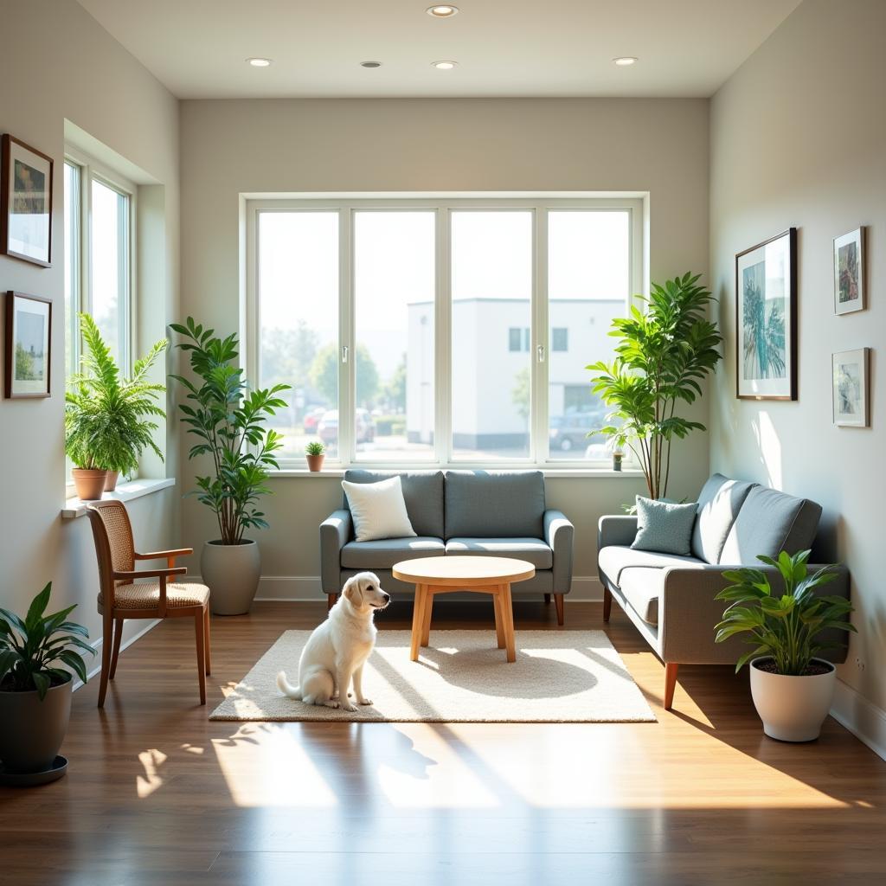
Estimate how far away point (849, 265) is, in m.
4.156
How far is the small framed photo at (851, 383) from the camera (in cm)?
411.7
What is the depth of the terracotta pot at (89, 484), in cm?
492.6
